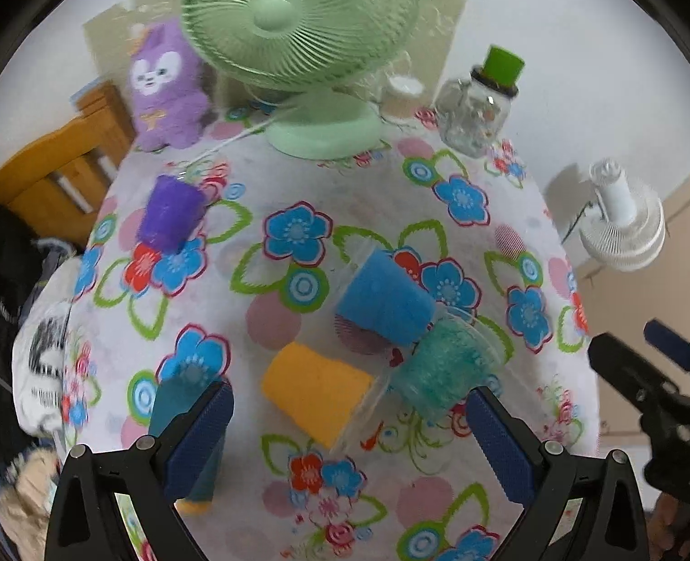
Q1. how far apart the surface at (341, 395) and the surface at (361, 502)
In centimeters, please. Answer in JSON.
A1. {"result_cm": 12.6}

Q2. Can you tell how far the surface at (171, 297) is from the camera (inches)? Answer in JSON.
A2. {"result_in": 10.1}

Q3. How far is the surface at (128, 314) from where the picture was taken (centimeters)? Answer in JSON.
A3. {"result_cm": 24.5}

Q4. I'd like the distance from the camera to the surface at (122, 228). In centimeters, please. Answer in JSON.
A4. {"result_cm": 28.8}

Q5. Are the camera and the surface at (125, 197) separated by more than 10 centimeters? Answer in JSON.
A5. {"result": true}

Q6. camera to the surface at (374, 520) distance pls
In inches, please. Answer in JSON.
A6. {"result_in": 7.3}

